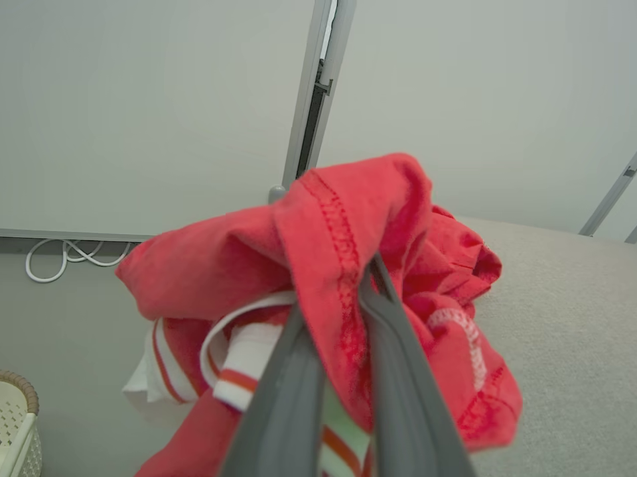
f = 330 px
**Question:** How far does point <509, 150> lie from the point of view of this shot?
(A) 87.2 cm (B) 18.0 cm (C) 39.7 cm (D) 191.7 cm
**Answer:** (A) 87.2 cm

**Question:** What's the straight distance from point <509, 150> over to point <541, 236>?
(A) 64.4 cm (B) 41.9 cm
**Answer:** (B) 41.9 cm

**Question:** What distance separates point <540, 79> from the camera?
(A) 136.8 cm (B) 76.5 cm
**Answer:** (B) 76.5 cm

**Question:** Compute the norm of the vector from point <616, 173> to point <540, 79>.
(A) 58.0 cm (B) 196.8 cm (C) 106.9 cm
**Answer:** (A) 58.0 cm

**Question:** Estimate depth: point <83, 220>.
(A) 137.5 cm (B) 74.4 cm
**Answer:** (B) 74.4 cm

**Question:** What distance separates point <616, 173> from the camera?
(A) 47.5 cm (B) 10.2 cm (C) 102.4 cm (D) 22.0 cm
**Answer:** (C) 102.4 cm

**Question:** Give me the depth of point <559, 42>.
(A) 71.6 cm (B) 163.0 cm (C) 246.0 cm (D) 108.0 cm
**Answer:** (A) 71.6 cm

